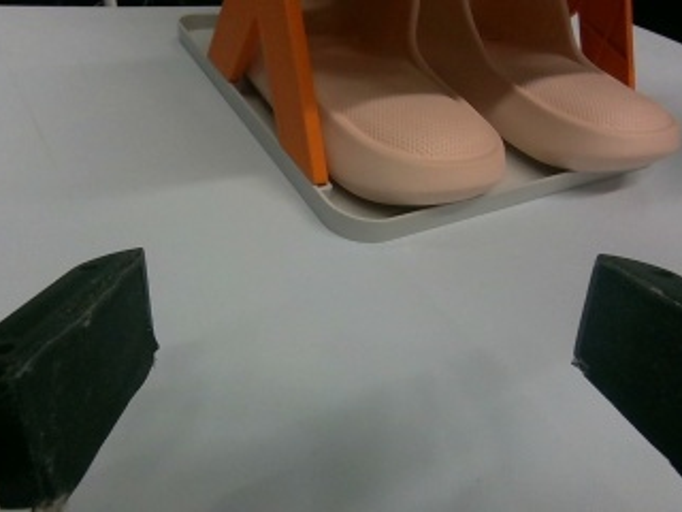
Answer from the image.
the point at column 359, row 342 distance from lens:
161mm
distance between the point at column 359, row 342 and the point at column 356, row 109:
106mm
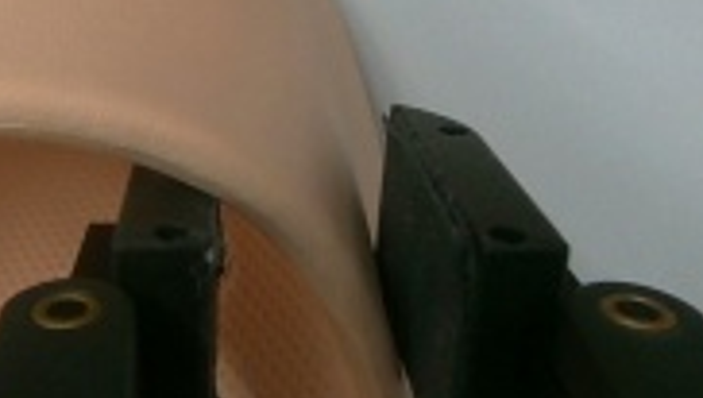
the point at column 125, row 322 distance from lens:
68mm
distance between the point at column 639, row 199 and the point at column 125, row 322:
112mm
